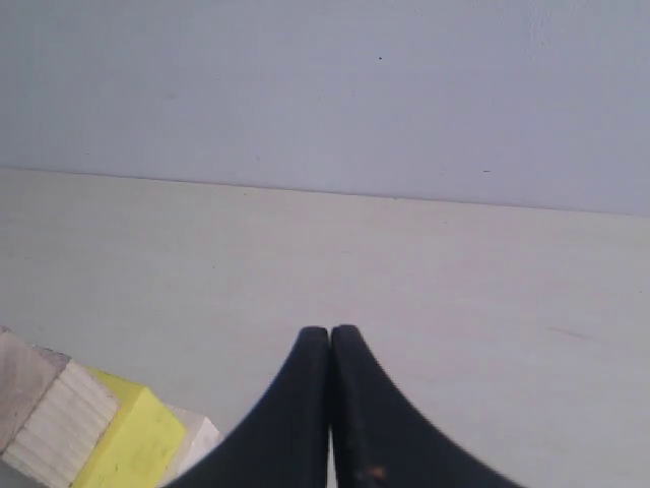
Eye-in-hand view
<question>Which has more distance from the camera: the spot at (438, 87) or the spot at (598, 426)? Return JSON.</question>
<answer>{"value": "spot at (438, 87)"}</answer>
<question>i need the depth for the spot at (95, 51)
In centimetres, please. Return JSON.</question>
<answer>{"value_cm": 57.1}</answer>
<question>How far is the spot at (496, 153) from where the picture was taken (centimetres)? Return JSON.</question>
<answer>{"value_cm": 49.3}</answer>
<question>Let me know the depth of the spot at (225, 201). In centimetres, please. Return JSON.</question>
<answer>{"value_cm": 62.3}</answer>
